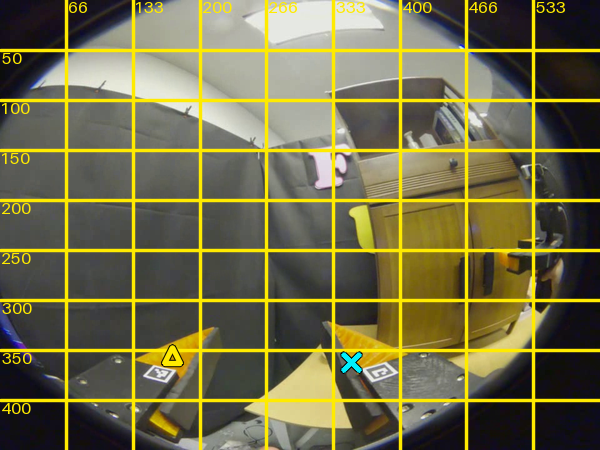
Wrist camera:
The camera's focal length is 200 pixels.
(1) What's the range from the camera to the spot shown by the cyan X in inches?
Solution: ~3.4 in
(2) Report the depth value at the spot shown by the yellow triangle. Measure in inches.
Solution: ~2.9 in
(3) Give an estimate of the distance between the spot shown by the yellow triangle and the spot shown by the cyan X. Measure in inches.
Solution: ~4.1 in
